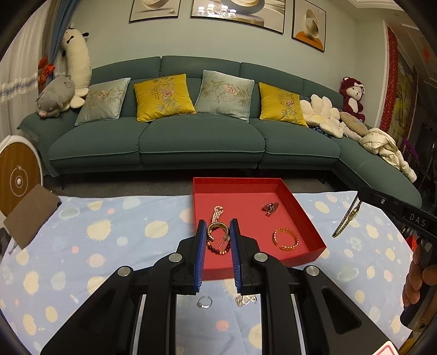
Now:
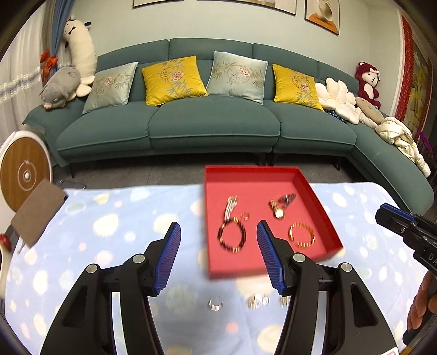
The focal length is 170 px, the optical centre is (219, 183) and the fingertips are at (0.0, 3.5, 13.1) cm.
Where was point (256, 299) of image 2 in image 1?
[244, 298]
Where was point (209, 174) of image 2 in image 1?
[197, 185]
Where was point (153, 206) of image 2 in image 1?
[145, 213]
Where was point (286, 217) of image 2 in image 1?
[270, 223]
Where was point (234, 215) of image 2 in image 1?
[220, 222]
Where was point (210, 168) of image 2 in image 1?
[198, 179]
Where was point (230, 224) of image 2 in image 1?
[217, 229]
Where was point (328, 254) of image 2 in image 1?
[312, 254]
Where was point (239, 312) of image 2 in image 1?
[229, 310]
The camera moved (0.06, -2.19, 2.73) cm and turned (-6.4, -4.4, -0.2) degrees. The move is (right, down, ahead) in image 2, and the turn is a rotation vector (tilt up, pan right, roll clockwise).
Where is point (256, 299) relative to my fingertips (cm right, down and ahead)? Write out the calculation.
In image 1: (244, 298)
Lens distortion: too large to triangulate
Estimated depth: about 21.3 cm
Right of the camera: about 5.8 cm
Down from the camera: about 18.0 cm
Offset = (right, down, depth) - fingertips = (5.8, 18.0, 21.3) - (0.0, 3.5, 13.1) = (5.8, 14.5, 8.2) cm
Between the fingers? no
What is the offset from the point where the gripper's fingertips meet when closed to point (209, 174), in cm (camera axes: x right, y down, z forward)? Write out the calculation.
In image 1: (197, 185)
Lens distortion: small
Corrected for the turn = (197, 185) rotated by (6.4, 4.4, 0.2) degrees = (210, 166)
Parallax in y = 166 - 174 = -8 px, too small to triangulate
Estimated depth: about 39.2 cm
Right of the camera = (x - centre x) * depth / focal length = (209 - 219) * 39.2 / 170 = -2.3 cm
Down from the camera = (y - centre y) * depth / focal length = (174 - 183) * 39.2 / 170 = -2.1 cm
Offset = (right, down, depth) - fingertips = (-2.3, -2.1, 39.2) - (0.0, 3.5, 13.1) = (-2.3, -5.6, 26.1) cm
Between the fingers? no
